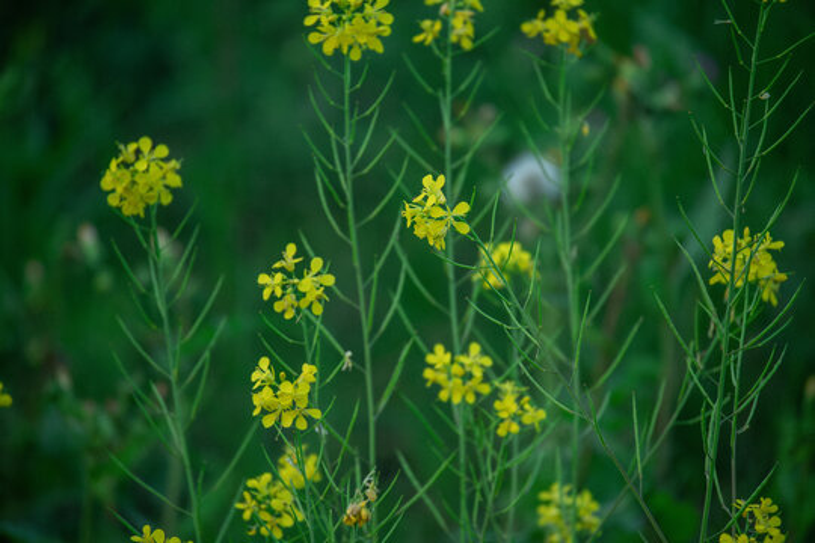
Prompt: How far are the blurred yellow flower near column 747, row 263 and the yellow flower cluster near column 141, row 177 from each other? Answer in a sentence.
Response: The Euclidean distance from the blurred yellow flower near column 747, row 263 to the yellow flower cluster near column 141, row 177 measures 30.8 cm.

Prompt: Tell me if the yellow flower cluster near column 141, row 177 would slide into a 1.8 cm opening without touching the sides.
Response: No.

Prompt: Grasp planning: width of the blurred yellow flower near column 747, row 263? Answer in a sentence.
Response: Side to side, the width of the blurred yellow flower near column 747, row 263 is about 4.0 cm.

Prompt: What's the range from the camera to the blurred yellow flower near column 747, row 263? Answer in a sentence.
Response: From the lens, the blurred yellow flower near column 747, row 263 is about 58.6 cm away.

